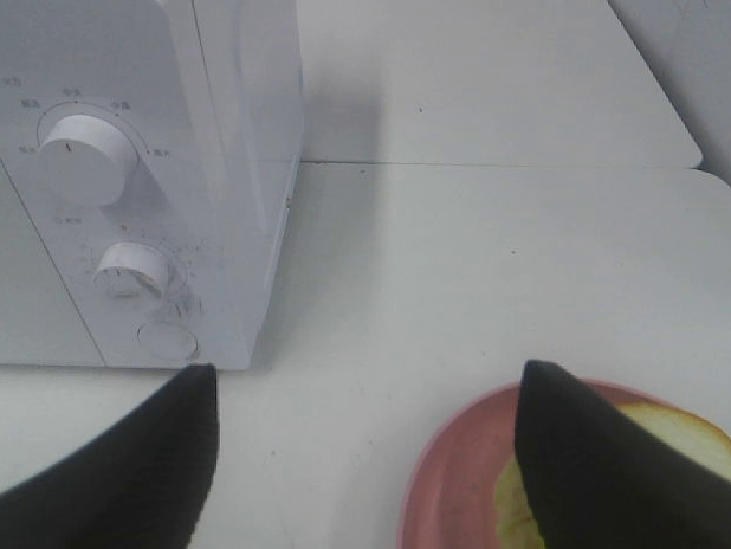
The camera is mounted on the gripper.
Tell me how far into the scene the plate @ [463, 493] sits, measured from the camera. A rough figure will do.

34 cm.

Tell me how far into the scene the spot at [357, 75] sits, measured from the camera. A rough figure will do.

69 cm.

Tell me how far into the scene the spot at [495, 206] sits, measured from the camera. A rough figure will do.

52 cm.

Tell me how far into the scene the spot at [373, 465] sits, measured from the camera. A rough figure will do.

36 cm.

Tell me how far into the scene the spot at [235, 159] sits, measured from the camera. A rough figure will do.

32 cm.

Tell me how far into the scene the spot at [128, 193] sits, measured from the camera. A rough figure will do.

28 cm.

